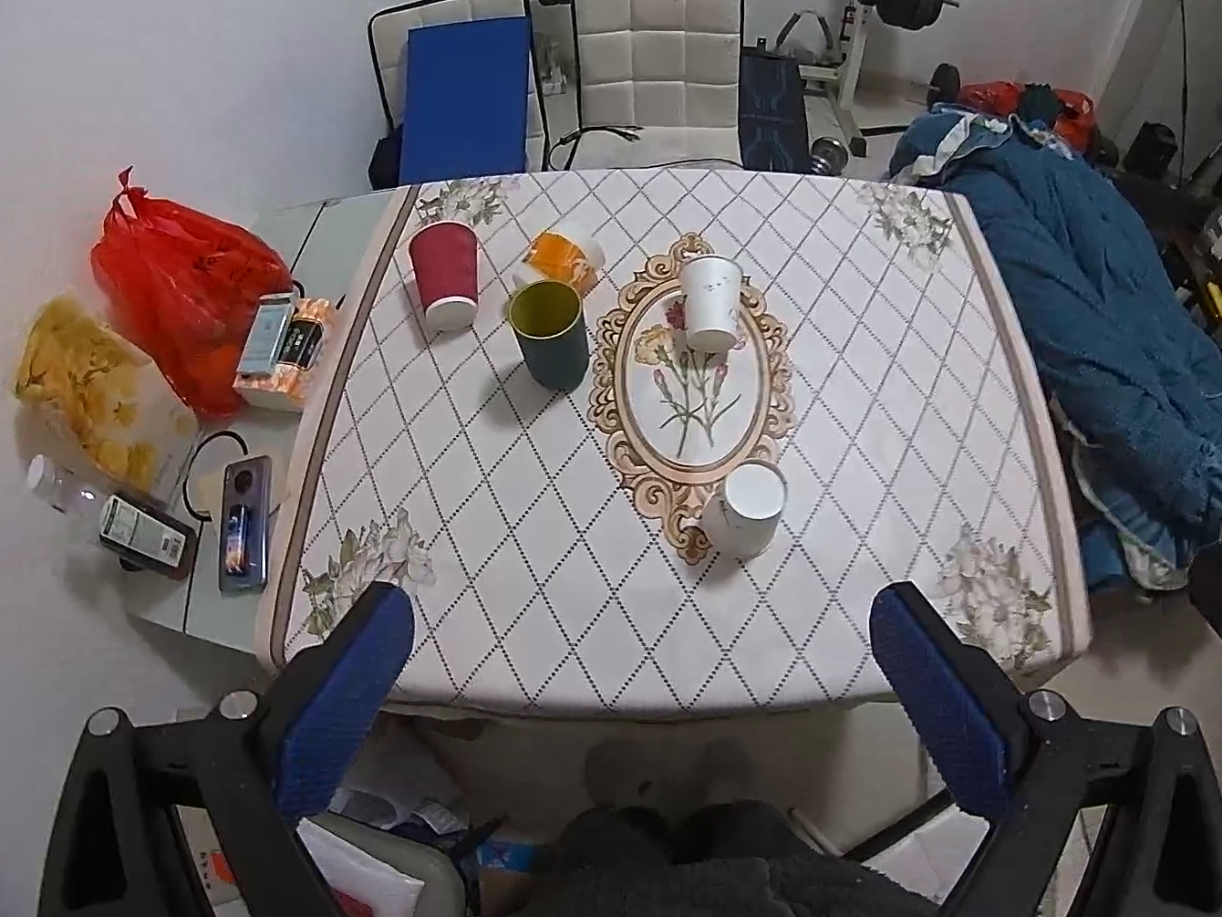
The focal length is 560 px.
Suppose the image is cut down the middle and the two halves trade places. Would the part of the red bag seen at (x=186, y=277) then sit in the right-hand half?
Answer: Yes.
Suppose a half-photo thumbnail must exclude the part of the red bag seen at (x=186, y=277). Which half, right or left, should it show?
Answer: Right.
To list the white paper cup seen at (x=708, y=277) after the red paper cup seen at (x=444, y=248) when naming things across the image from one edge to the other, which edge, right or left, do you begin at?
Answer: Left.
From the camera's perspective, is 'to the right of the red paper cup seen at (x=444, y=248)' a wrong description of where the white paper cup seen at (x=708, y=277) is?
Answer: No.
